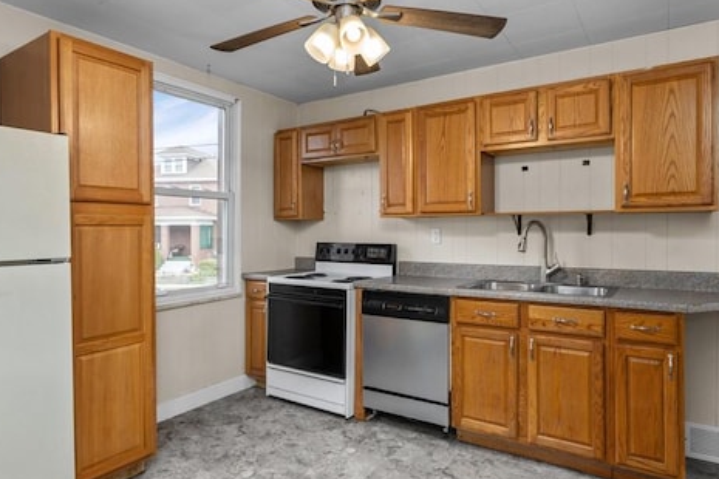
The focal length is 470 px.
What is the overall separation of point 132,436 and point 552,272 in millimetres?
2625

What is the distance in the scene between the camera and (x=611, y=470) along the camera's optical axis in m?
2.38

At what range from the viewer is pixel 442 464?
2600mm

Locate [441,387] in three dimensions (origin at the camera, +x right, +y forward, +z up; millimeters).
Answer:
(505, 2862, -905)

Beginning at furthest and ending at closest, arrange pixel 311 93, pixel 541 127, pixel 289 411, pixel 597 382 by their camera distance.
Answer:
pixel 311 93
pixel 289 411
pixel 541 127
pixel 597 382

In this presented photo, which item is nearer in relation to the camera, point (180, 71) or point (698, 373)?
point (698, 373)

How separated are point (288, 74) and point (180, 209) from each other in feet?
4.29

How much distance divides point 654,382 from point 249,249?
2.98 metres

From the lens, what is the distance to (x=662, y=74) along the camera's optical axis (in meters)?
2.44

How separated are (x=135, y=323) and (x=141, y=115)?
3.58ft

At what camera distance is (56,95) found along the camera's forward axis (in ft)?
7.11

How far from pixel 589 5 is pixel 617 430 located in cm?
221

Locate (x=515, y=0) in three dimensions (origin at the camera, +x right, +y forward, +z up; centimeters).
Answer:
(81, 240, 125)

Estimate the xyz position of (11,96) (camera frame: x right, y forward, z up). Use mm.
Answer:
(-1752, 2403, 722)

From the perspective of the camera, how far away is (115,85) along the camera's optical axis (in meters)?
2.37

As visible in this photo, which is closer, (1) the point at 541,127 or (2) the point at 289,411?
(1) the point at 541,127

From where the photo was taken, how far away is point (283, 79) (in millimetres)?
3690

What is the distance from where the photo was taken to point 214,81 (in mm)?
3645

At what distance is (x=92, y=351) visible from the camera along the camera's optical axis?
229 cm

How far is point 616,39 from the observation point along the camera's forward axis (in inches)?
112

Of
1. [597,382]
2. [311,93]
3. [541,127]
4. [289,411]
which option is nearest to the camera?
[597,382]

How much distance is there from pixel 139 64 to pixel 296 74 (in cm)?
133

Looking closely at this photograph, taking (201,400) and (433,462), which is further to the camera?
(201,400)
